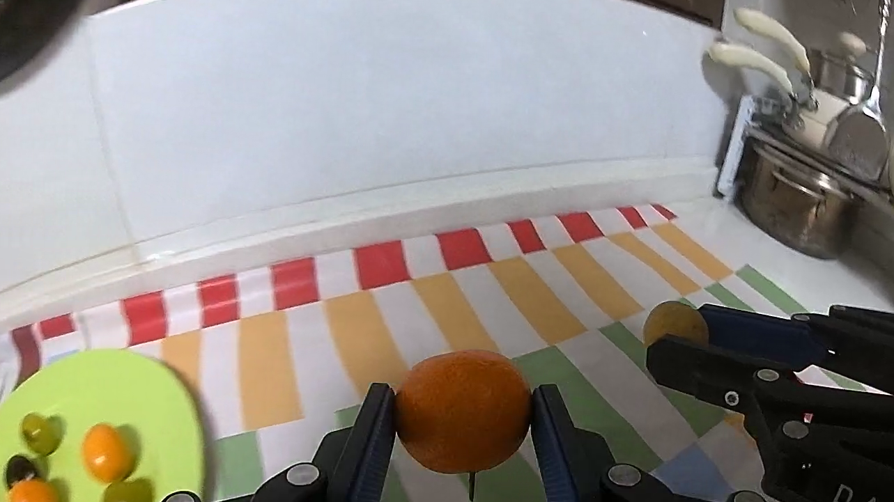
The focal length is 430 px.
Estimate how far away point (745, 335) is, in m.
0.14
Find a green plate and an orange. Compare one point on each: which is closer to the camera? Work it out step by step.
Green plate: pixel (125, 390), depth ~ 21.4 cm
Orange: pixel (461, 418), depth ~ 10.5 cm
Depths: 10.5 < 21.4
Closer to the camera: orange
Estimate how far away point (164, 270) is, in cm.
28.2
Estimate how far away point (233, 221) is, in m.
0.31
